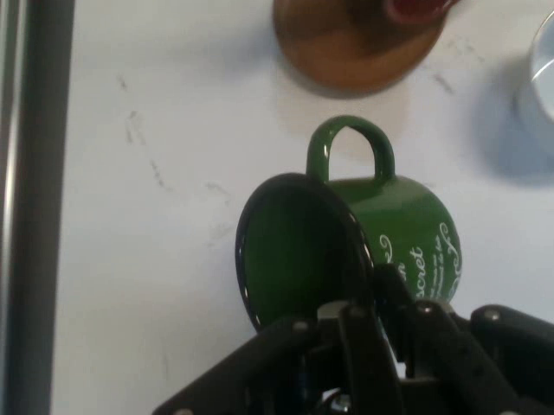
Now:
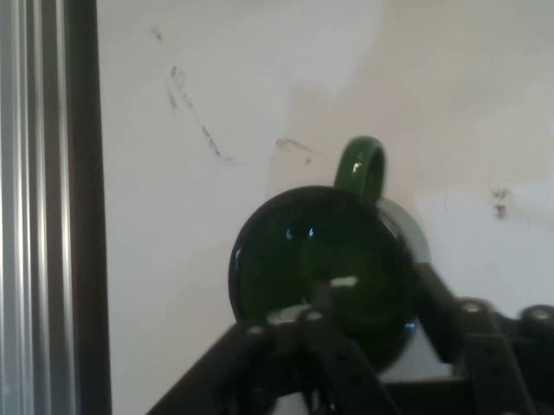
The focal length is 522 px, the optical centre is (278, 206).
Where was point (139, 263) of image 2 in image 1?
[104, 255]
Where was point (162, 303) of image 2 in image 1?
[118, 286]
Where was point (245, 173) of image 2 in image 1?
[194, 206]
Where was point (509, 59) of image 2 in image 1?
[369, 172]
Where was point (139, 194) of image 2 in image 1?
[110, 205]
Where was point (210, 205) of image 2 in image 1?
[166, 223]
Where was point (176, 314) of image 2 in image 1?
[128, 296]
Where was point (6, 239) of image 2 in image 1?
out of view
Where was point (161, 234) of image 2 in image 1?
[124, 237]
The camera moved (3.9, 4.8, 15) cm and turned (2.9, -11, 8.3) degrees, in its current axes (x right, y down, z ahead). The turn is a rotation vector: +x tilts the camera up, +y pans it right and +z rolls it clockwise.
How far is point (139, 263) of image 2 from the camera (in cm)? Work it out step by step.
In image 1: (104, 255)
Lens distortion: small
Corrected for the turn = (104, 255) rotated by (-2.9, 11, -8.3) degrees = (219, 296)
Disparity in x = 219 − 139 = 80 px
Pixels from centre = 219 − 278 = -59 px
Depth = (focal length × move right − pixels from centre × move ahead) ÷ disparity = (522 × 3.9 − (-59) × 15) ÷ 80 = (2035.8 − (-885)) ÷ 80 = 2920.8 ÷ 80 = 36.5 cm
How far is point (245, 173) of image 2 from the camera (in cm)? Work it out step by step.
In image 1: (194, 206)
Lens distortion: small
Corrected for the turn = (194, 206) rotated by (-2.9, 11, -8.3) degrees = (297, 237)
Disparity in y = 237 − 173 = 64 px
Pixels from centre = 237 − 206 = 31 px
Depth = (focal length × move down − pixels from centre × move ahead) ÷ disparity = (522 × 4.8 − 31 × 15) ÷ 64 = (2505.6 − 465) ÷ 64 = 2040.6 ÷ 64 = 31.9 cm
